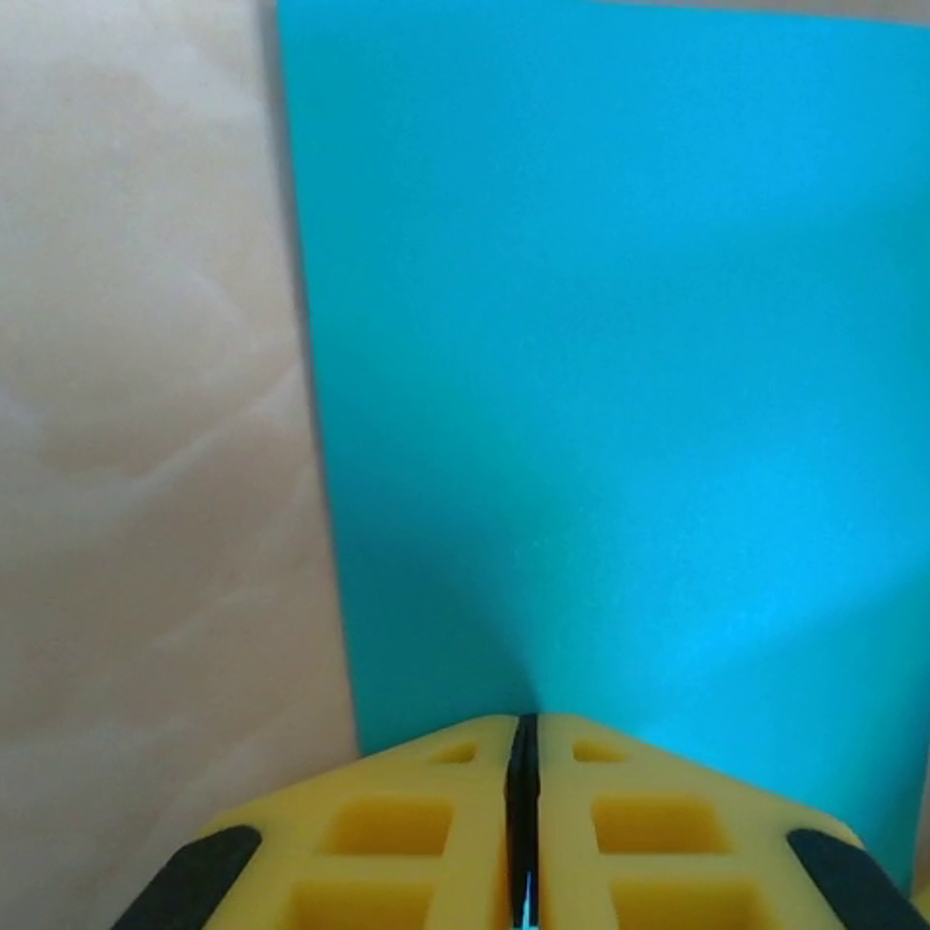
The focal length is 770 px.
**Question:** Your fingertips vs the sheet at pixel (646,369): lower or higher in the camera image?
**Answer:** Lower.

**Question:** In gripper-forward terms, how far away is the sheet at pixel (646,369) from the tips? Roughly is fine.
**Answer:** Roughly 0.02 metres.

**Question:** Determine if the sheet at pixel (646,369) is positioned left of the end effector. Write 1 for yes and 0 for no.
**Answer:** 0

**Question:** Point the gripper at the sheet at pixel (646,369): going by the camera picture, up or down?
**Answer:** Up.

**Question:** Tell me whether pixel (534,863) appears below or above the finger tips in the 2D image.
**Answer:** Below.

